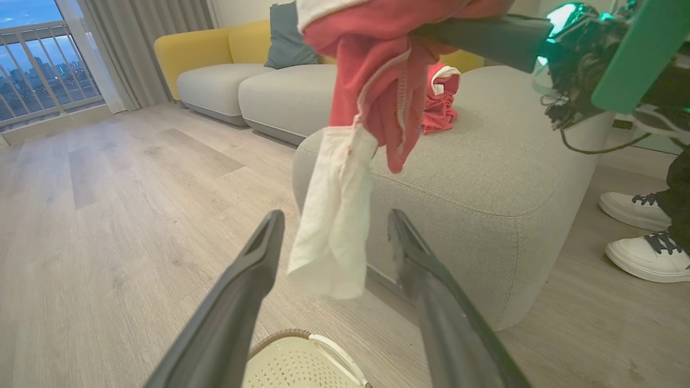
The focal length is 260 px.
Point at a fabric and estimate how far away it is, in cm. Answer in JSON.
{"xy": [444, 74], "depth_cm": 47.5}
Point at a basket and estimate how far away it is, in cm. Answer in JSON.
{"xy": [298, 360], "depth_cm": 45.7}
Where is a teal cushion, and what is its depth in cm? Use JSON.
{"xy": [291, 53], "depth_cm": 174.9}
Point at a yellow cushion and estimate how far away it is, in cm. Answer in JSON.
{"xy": [248, 35], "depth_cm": 226.1}
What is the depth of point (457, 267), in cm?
39.7
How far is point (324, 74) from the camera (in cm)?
133.9
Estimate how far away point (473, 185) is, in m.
0.395
